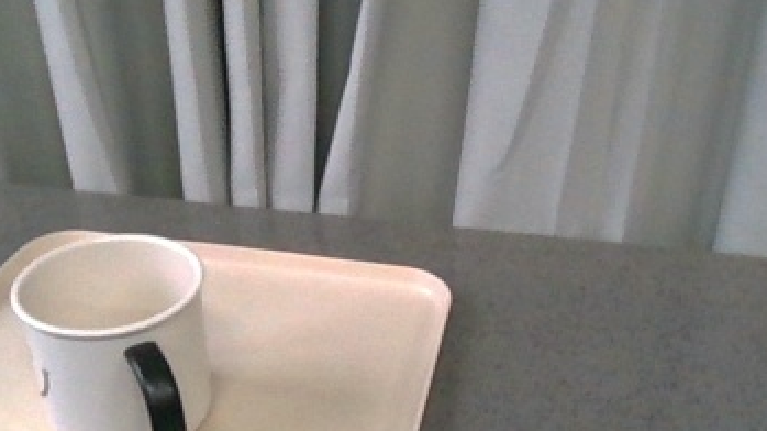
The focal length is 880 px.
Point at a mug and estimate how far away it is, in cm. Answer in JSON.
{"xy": [106, 306], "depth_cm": 48.3}
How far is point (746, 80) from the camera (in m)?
0.569
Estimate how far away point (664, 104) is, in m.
0.588
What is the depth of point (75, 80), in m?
0.670
